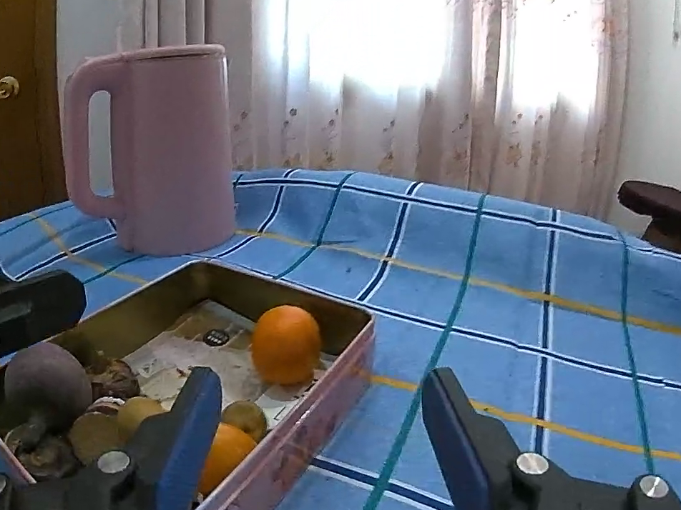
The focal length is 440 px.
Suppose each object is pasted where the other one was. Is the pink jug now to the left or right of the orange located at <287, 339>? right
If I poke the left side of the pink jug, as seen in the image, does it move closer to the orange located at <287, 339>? yes
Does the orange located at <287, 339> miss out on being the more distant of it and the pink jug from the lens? yes
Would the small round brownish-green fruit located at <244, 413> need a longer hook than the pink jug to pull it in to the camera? no
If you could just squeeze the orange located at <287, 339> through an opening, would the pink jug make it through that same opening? no
